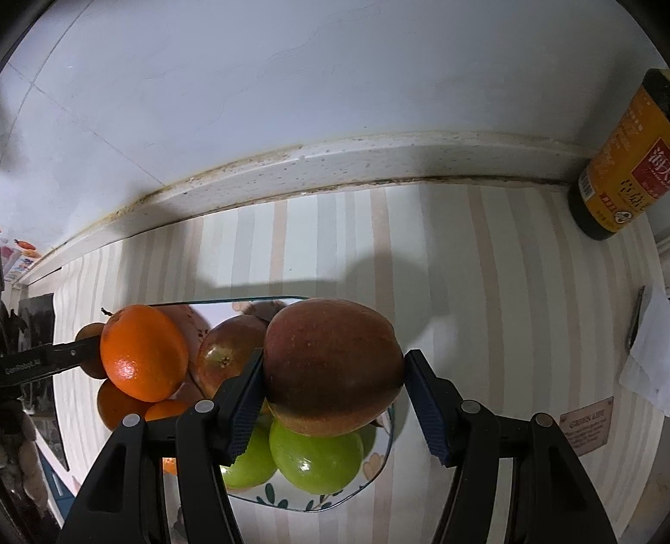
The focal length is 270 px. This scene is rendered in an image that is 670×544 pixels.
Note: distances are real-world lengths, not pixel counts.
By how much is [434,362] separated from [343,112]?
0.18 metres

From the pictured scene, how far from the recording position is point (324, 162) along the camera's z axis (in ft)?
0.62

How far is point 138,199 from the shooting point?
0.733 ft

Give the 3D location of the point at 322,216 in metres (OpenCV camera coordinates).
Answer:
(-0.010, -0.045, 0.214)

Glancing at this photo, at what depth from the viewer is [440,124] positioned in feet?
0.52

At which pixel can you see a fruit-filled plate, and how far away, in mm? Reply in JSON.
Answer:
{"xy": [381, 462], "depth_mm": 129}

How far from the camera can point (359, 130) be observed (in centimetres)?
17.1

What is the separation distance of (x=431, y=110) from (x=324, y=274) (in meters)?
0.14

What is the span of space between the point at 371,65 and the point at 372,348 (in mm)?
148

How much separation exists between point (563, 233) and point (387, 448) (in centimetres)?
22.0

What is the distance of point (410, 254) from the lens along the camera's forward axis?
190 mm

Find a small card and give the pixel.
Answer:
(587,432)

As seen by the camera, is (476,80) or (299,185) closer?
(476,80)

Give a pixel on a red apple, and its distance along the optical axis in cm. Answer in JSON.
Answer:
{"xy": [333, 366], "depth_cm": 8.9}

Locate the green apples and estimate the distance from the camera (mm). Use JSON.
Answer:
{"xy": [317, 460], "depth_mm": 112}

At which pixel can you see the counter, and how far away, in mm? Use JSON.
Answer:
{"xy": [489, 294], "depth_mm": 169}

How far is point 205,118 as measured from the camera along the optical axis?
146 millimetres

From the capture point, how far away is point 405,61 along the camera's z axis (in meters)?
0.11

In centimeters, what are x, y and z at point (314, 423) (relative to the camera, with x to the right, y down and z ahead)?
(-0.8, 5.7, 9.0)

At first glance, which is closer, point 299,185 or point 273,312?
point 273,312

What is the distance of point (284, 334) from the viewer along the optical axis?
0.322ft

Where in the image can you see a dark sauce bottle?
(628, 164)

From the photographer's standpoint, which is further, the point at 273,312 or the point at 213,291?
the point at 213,291
